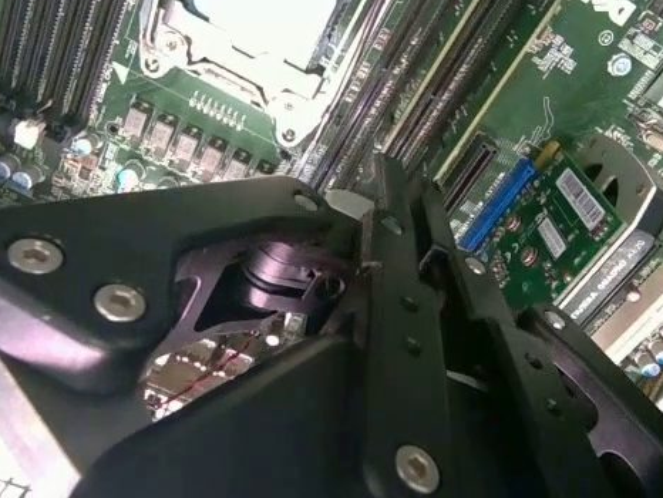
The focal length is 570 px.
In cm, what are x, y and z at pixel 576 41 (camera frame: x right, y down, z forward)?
(8.7, -7.3, 19.1)

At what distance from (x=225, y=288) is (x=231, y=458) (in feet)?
0.16

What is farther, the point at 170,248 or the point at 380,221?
the point at 380,221

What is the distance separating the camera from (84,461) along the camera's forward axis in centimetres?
6.5

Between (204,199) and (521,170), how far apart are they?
0.15m

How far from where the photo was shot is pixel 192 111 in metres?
0.22

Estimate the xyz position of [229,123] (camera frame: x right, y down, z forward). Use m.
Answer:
(-0.039, -0.049, 0.218)

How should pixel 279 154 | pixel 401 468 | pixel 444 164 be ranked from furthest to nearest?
1. pixel 279 154
2. pixel 444 164
3. pixel 401 468

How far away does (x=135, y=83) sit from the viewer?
212 millimetres

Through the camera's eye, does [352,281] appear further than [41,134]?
No

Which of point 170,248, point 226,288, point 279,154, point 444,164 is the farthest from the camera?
point 279,154

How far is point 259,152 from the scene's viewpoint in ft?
0.73

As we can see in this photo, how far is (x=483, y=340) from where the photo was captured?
10.2cm

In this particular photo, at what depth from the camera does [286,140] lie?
218 mm

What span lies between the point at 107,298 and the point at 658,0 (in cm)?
19.8

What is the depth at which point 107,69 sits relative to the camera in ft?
0.69

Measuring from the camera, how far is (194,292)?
0.322 ft

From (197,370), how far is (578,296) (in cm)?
16.9

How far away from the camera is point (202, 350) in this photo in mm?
261

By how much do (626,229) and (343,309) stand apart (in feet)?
0.30

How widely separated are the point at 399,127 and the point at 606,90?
7.7 cm

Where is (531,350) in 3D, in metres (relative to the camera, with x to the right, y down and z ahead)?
(0.035, 0.018, 0.099)

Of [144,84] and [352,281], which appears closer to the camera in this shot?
[352,281]
